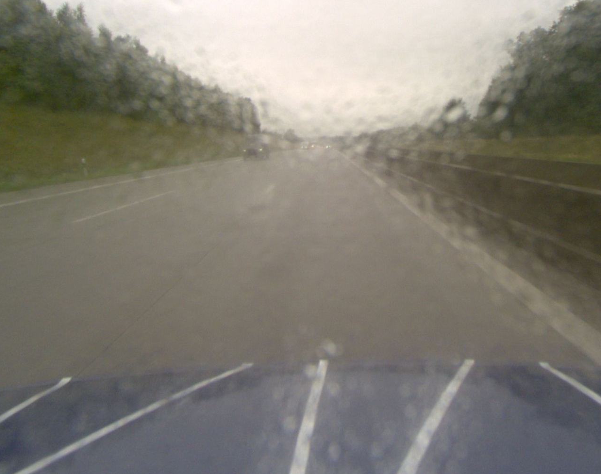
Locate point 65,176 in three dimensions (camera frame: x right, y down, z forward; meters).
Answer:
(-13.24, -3.56, 24.96)

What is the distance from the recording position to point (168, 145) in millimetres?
47315

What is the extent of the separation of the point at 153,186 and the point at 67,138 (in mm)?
18522

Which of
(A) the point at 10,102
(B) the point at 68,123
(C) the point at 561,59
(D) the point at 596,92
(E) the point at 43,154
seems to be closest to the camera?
(E) the point at 43,154

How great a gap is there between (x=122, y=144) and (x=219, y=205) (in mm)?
31157

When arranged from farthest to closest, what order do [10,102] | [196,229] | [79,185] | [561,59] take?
[561,59] → [10,102] → [79,185] → [196,229]

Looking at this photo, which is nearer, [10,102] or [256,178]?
[256,178]

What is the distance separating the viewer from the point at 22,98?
3338 centimetres

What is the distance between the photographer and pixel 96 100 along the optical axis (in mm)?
44471

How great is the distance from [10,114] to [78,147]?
5.29 m

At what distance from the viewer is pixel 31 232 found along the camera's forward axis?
9.16m

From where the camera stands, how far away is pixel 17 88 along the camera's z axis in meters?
32.6

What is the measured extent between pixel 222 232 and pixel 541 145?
2175 inches

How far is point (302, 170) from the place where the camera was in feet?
79.6

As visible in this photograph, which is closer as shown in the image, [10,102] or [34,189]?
[34,189]

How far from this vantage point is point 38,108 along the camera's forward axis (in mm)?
36024

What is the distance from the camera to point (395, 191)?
13701mm

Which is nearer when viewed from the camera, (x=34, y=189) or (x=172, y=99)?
(x=34, y=189)

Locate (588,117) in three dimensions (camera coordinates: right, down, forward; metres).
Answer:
(40.47, -16.55, 55.72)

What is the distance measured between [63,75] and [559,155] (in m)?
50.1

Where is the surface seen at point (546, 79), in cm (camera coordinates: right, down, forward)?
(4563, -2883, 7286)

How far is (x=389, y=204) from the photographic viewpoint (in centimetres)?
1100

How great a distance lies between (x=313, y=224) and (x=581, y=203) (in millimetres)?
5898
